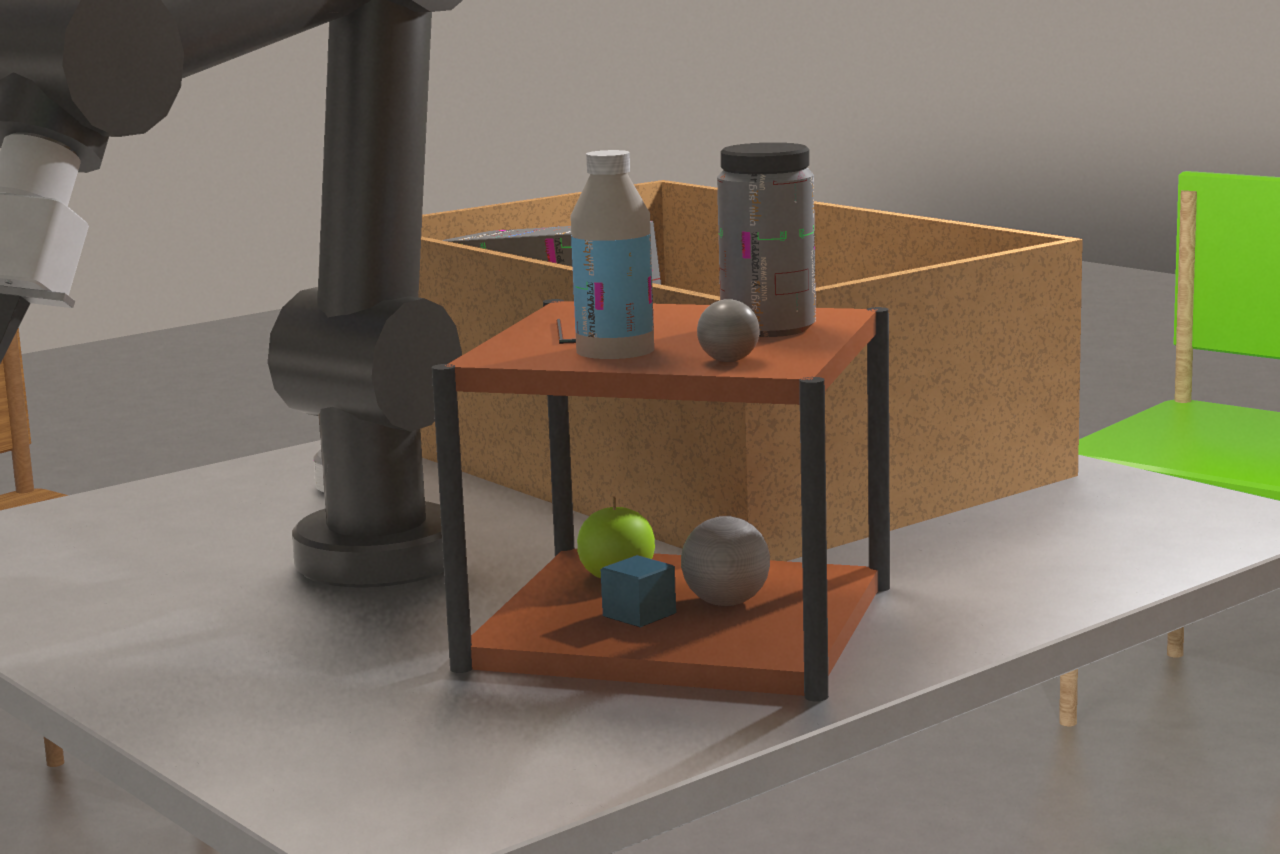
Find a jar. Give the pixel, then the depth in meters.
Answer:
(768,234), 1.502 meters

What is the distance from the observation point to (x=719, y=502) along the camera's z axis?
1729mm

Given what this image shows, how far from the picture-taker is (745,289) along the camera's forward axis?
1517mm

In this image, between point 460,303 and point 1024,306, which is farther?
point 460,303

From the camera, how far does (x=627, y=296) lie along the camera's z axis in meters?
1.466

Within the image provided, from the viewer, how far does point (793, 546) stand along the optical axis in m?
1.740

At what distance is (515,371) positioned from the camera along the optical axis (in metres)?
1.456

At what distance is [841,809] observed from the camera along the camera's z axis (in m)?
3.164

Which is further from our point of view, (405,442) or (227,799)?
(405,442)

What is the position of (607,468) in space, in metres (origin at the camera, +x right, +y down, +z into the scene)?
(-0.028, 0.036, 1.845)

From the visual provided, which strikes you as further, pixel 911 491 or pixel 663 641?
pixel 911 491

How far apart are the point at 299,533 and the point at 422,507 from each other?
0.103 meters

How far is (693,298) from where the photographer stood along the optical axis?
1.707 metres

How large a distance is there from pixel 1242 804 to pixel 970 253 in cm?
146.8

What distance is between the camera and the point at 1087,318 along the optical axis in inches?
255.57

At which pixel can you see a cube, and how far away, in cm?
(638, 591), 153.8 cm

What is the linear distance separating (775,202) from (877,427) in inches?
8.72

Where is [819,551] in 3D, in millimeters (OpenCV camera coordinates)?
(120, 83, 1417)

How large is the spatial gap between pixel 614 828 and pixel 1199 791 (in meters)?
2.096
